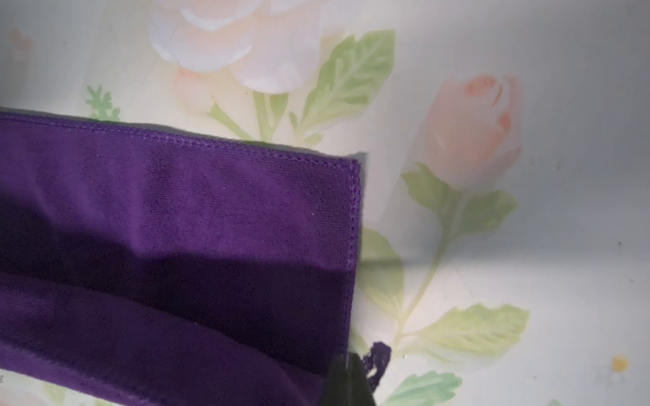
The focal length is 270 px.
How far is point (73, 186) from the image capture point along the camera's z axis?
0.553 ft

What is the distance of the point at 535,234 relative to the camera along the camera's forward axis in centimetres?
12.2

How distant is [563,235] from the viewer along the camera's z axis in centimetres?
11.9

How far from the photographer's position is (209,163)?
0.15 metres

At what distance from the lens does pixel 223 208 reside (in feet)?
0.50

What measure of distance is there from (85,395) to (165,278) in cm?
12.9

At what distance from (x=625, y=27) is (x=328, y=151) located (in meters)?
0.13

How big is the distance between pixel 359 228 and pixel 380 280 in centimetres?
2.9

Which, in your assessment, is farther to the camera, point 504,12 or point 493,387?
point 493,387

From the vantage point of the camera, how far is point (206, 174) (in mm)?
151

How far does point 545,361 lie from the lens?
12.9cm

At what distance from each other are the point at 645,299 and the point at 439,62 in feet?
0.46

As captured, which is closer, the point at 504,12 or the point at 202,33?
the point at 504,12

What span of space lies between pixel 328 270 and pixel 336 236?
1.9 centimetres

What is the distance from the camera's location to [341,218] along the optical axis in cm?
13.9

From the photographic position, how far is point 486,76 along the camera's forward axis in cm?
11.7

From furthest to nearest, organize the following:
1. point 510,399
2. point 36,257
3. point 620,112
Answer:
1. point 36,257
2. point 510,399
3. point 620,112

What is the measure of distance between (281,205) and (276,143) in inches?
1.22

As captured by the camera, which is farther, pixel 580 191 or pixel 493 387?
pixel 493 387

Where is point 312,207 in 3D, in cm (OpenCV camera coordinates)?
(-0.6, 0.3, 14.2)

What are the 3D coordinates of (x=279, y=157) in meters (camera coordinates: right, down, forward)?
(-0.023, -0.022, 0.141)

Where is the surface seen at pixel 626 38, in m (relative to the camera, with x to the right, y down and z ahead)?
(0.123, -0.063, 0.104)

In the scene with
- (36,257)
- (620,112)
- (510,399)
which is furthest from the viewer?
(36,257)
